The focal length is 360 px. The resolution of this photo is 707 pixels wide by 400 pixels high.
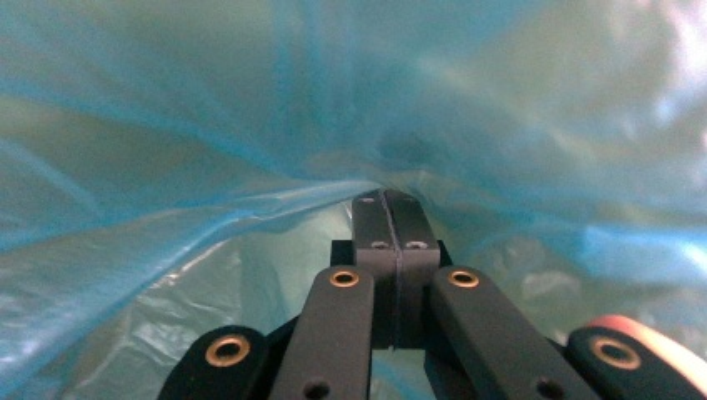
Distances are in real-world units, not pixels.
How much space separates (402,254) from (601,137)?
273 millimetres

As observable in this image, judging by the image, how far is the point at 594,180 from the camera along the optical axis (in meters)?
0.27

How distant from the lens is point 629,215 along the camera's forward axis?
283mm

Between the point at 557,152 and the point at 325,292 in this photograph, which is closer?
the point at 325,292

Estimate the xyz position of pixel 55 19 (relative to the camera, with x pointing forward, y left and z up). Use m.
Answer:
(0.178, 0.147, 0.090)

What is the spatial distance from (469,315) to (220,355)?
0.04m

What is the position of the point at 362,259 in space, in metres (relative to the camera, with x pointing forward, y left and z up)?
(0.080, -0.002, -0.013)

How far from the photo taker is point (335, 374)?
0.05 m

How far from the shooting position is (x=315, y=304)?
65mm

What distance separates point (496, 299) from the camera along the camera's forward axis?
65 mm

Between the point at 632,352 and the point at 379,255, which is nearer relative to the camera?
the point at 632,352

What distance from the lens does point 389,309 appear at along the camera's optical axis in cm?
8.3

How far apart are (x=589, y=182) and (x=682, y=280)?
0.390ft

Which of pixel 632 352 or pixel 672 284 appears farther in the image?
pixel 672 284

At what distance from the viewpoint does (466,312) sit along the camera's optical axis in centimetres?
6.1

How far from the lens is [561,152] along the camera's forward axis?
259mm

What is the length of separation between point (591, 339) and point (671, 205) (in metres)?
0.32

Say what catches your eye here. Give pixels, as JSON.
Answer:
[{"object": "bag", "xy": [250, 207]}]
